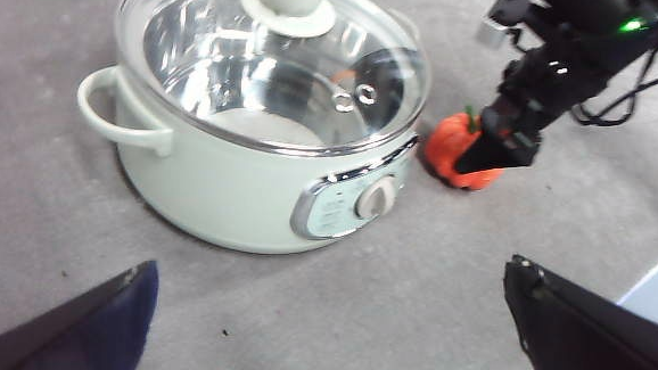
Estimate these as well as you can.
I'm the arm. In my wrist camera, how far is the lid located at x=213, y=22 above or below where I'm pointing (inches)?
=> Up: 1.4 inches.
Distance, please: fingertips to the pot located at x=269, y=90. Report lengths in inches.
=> 15.7 inches.
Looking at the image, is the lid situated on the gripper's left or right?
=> Left.
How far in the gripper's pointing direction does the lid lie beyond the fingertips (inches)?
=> 13.8 inches.
